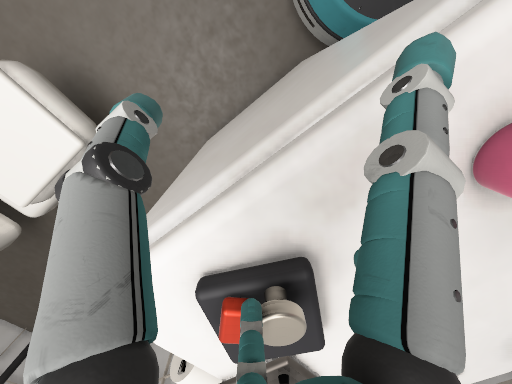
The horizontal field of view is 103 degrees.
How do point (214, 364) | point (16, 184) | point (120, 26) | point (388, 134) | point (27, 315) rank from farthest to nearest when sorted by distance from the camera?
point (27, 315) → point (120, 26) → point (16, 184) → point (214, 364) → point (388, 134)

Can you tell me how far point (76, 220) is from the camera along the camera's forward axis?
0.045 meters

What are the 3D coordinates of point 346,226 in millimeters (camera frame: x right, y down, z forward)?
(95, 36, 214)

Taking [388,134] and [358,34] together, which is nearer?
[388,134]

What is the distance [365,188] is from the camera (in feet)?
0.640

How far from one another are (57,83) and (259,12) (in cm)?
94.6

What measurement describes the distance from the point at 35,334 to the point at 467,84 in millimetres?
258

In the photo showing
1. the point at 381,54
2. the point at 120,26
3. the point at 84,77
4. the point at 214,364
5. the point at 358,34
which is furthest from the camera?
the point at 84,77

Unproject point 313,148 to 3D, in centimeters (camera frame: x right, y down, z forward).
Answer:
(5.0, -3.8, 18.0)

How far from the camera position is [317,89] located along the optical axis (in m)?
0.256

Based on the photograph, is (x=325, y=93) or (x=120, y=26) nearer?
(x=325, y=93)

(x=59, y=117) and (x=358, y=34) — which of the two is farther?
(x=59, y=117)

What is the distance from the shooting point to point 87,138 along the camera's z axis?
759mm

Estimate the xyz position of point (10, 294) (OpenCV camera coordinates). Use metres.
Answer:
(-1.812, 0.757, 1.514)

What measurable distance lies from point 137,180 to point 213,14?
41.95 inches

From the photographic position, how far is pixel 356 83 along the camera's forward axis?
208 mm

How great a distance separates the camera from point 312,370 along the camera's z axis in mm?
346

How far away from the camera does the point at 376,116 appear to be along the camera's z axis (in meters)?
0.167

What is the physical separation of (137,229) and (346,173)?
0.587ft

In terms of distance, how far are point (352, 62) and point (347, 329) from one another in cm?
35.6

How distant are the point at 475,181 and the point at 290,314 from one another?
0.214 metres

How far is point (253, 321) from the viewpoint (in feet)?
0.525

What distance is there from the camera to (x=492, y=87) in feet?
0.522
